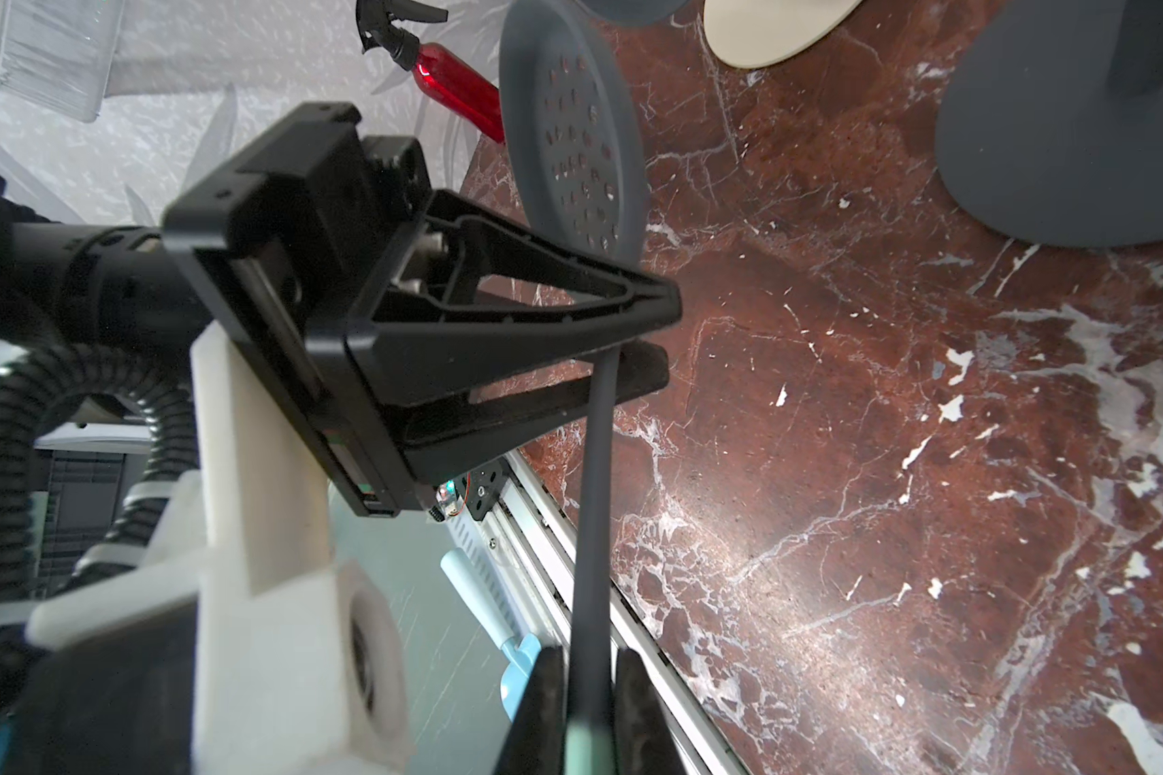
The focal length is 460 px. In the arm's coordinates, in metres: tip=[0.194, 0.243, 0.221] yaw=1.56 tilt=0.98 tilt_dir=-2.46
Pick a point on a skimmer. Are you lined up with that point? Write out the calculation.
Skimmer: pixel (593, 488)
Where the gripper would land if lowered straight down: (863, 579)
Offset right in the image ≈ -0.002 m
Offset up in the image ≈ 0.035 m
Image right, in the arm's axes = (cos(yaw), sin(yaw)) = (cos(1.56), sin(1.56)) = (0.011, 1.000)
Image up, in the arm's axes = (-sin(yaw), cos(yaw)) = (-1.000, 0.011)
Move = offset right × image right + offset up × image up = -0.002 × (0.011, 1.000) + 0.035 × (-1.000, 0.011) = (-0.035, -0.002) m
New position = tip + move = (0.194, 0.243) + (-0.035, -0.002) = (0.159, 0.241) m
Distance to move = √((-0.035)² + (-0.002)²) = 0.035 m
Lined up (within 0.02 m)? 0.035 ≥ 0.02, so no
